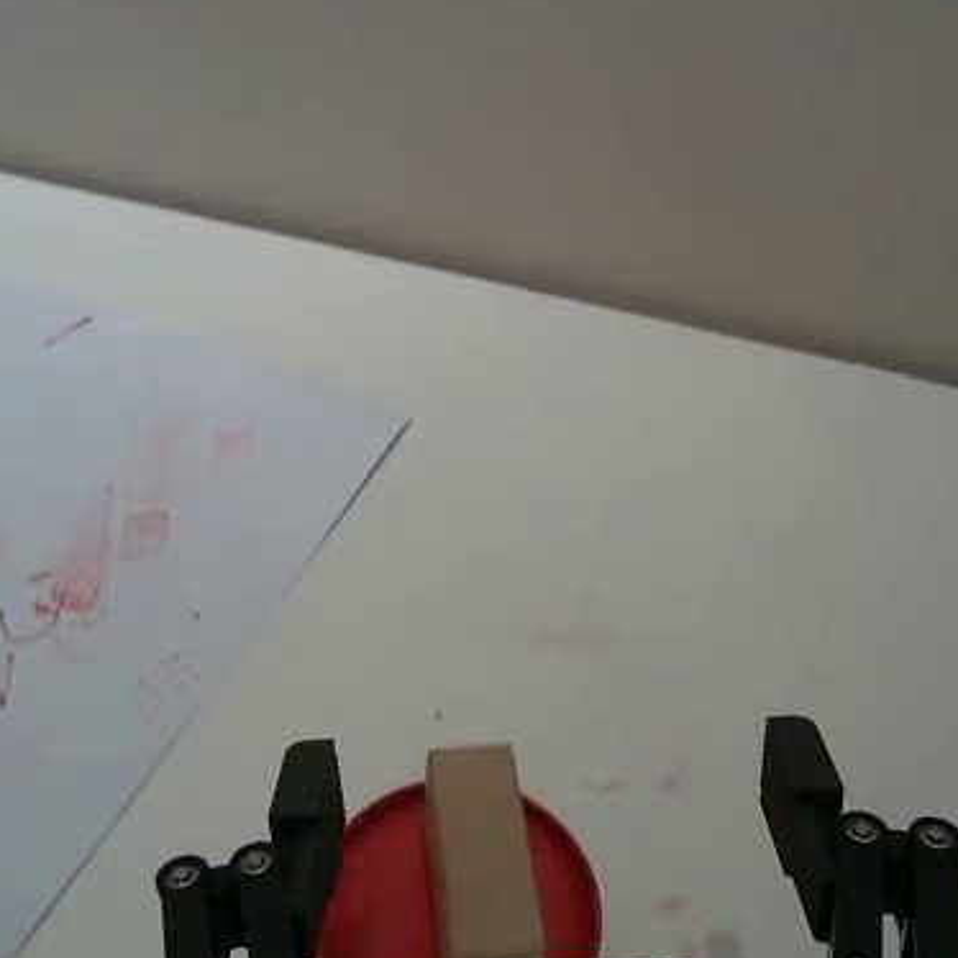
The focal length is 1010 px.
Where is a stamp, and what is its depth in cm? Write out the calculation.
Location: (480, 851)
Opposite edges: (435, 866), (532, 856)
Apparent size = sqrt((532 - 435)**2 + (866 - 856)**2) = 98 px
Physical size ~ 1.8 cm
Depth = focal length * physical size / apparent size = 1010 * 1.8 / 98 = 18.6 cm
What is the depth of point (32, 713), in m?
0.257
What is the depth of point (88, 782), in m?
0.248
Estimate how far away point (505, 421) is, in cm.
34.7
